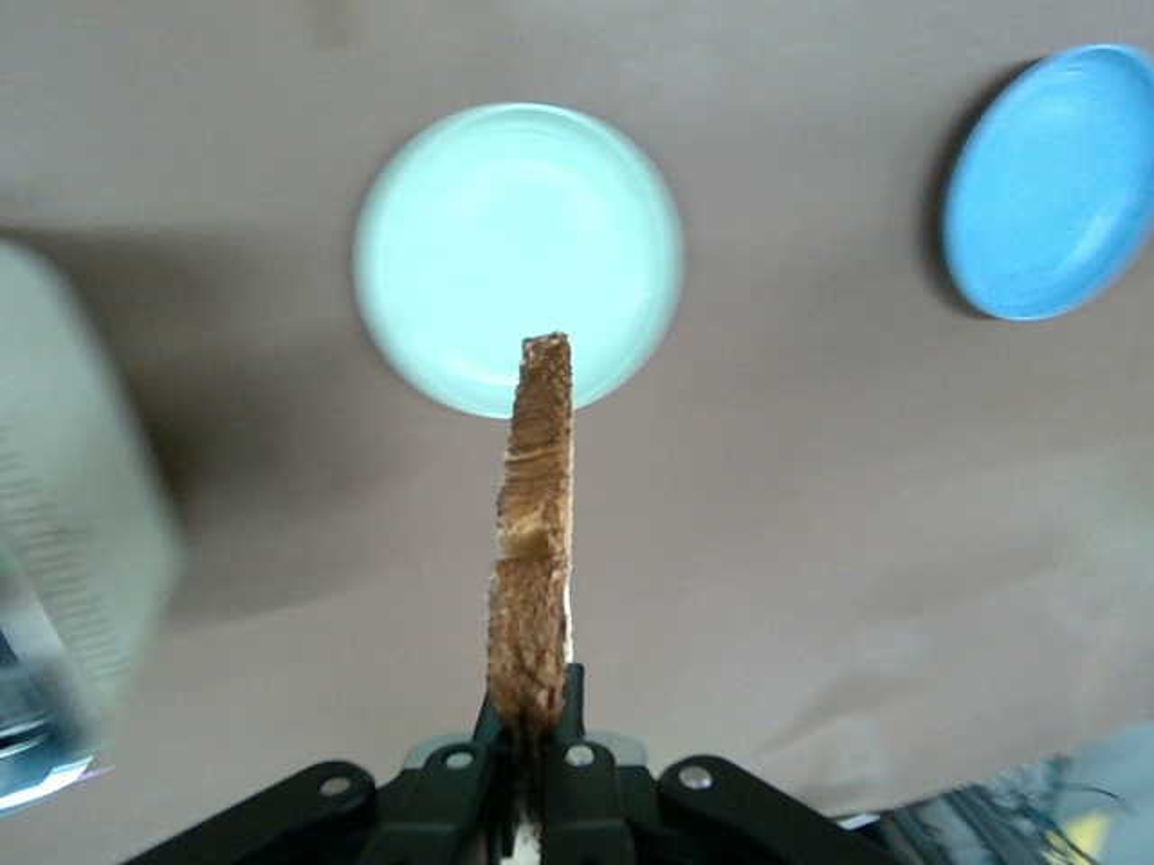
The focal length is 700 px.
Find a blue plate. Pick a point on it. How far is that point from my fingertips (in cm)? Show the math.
Where the fingertips would meet: at (538, 704), depth ≈ 16.4 cm
Blue plate: at (1052, 184), depth ≈ 54.3 cm
Forward = object depth − fingertip depth = 54.3 − 16.4 = 37.9 cm
Right of the fingertips ≈ 37.8 cm
Down from the fingertips ≈ -26.3 cm
Distance = √(forward² + right² + down²) = √(37.9² + 37.8² + (-26.3)²) = 59.6 cm
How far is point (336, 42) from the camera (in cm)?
38.7
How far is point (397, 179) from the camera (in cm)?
40.6
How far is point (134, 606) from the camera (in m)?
0.384
